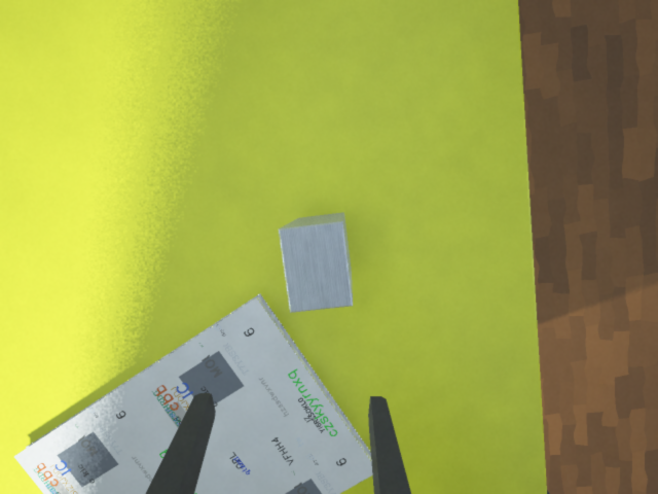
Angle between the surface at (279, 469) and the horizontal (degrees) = 0
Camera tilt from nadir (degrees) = 9
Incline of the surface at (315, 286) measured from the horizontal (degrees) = 0
